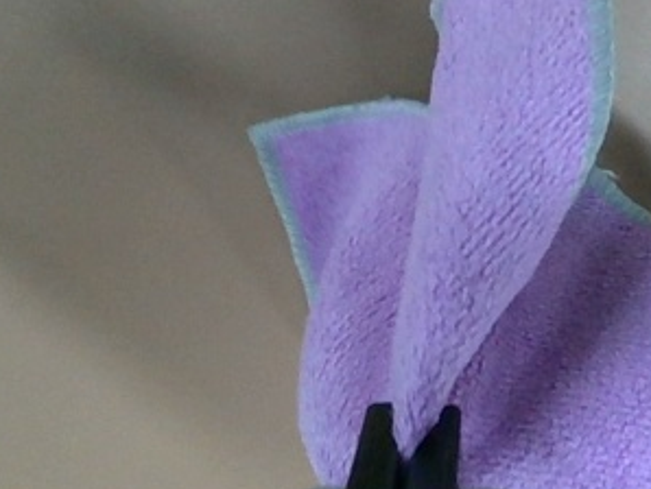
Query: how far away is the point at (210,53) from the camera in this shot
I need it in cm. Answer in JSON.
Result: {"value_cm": 30.5}
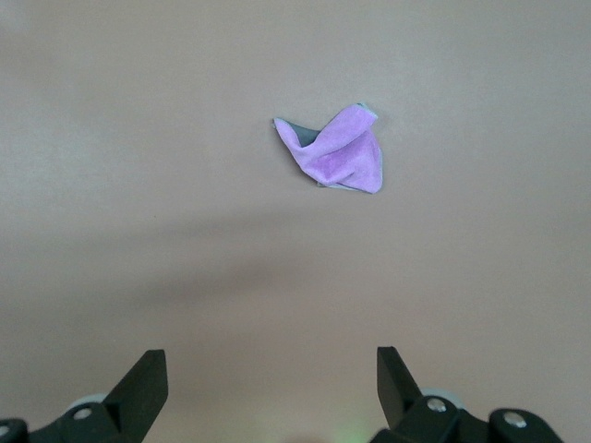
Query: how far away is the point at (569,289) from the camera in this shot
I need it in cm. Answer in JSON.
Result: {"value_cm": 64.3}
